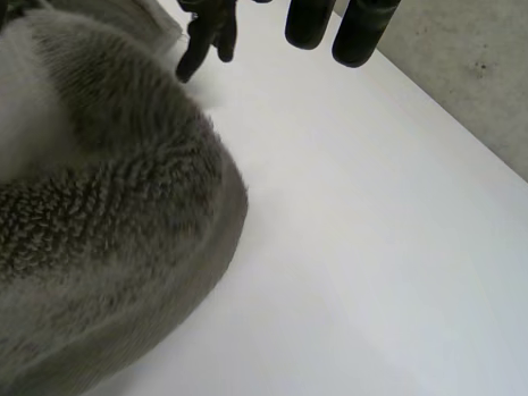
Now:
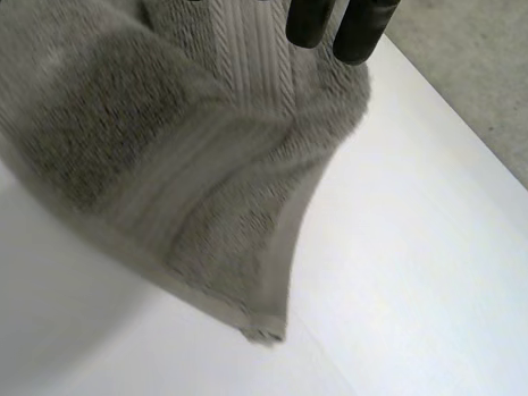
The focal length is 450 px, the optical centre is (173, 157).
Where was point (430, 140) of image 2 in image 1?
[498, 209]
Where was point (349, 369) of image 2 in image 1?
out of view
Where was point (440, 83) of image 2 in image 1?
[496, 146]
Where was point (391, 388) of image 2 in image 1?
out of view
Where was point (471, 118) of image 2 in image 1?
out of view
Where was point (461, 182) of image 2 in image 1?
out of view
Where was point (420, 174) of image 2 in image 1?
[496, 248]
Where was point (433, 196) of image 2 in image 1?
[512, 271]
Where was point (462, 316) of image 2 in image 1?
out of view
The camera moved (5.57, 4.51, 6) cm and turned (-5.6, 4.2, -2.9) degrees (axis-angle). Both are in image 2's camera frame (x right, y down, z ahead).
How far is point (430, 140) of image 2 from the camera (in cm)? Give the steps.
Same point in image 1: (498, 209)
Lens distortion: too large to triangulate
Depth ≈ 47.5 cm
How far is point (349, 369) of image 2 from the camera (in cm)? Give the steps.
Same point in image 1: out of view, so can't triangulate
Depth ≈ 22.3 cm
